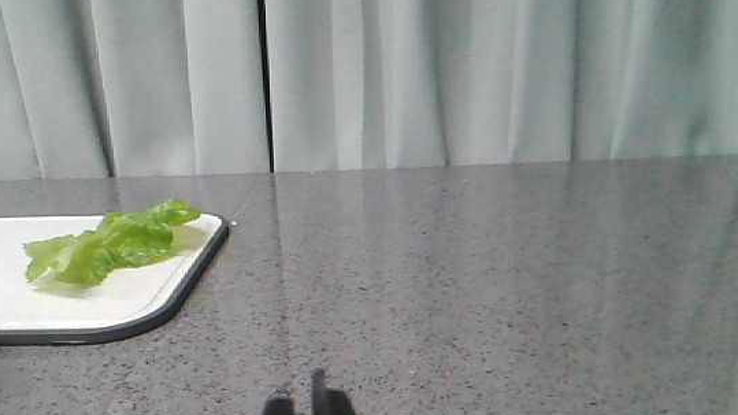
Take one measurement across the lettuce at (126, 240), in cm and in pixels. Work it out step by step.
Real size ~ 14.4 cm
Edges: (26, 277), (201, 213)
Size in pixels = sqrt((201 - 26)**2 + (277 - 213)**2) = 186 px
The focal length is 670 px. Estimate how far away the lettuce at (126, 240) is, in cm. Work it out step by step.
Distance = focal length * real size / size in pixels = 670 * 14.4 / 186 = 51.9 cm
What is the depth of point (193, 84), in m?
0.755
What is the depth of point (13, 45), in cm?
75.2
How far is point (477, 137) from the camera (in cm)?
75.1
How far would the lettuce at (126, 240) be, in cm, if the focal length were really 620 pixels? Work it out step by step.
Distance = focal length * real size / size in pixels = 620 * 14.4 / 186 = 48.0 cm
